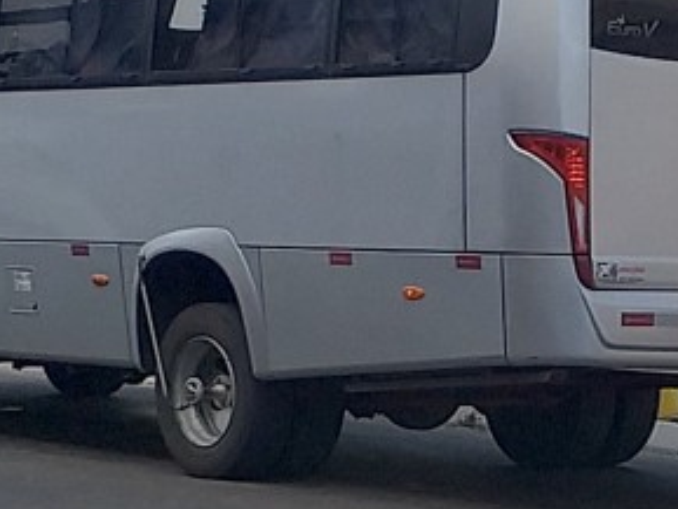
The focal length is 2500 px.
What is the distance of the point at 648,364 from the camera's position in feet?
34.3

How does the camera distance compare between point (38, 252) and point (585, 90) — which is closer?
point (585, 90)

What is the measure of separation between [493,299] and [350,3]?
63.4 inches

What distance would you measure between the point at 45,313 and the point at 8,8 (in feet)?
5.46

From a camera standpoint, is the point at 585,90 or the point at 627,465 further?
the point at 627,465

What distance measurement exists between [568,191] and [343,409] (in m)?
2.28

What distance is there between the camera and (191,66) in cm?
1213

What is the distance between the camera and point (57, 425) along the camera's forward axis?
591 inches

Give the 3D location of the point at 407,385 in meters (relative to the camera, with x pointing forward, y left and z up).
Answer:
(11.18, -0.30, -0.59)

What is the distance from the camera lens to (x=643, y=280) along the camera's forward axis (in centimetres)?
1045

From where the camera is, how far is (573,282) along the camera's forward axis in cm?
1034

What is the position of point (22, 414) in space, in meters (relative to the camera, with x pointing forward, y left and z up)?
(15.69, 1.99, -1.00)

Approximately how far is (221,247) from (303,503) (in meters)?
1.29

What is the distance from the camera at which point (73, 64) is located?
12.9 meters

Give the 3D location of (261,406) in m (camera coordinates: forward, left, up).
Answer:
(11.87, 0.37, -0.72)

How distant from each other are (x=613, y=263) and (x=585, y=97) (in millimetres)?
702

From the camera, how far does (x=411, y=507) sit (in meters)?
11.5

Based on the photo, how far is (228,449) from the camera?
12.0 m

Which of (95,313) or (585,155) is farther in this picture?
(95,313)

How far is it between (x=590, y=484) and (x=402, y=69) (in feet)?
8.61

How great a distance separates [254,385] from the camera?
11843 mm
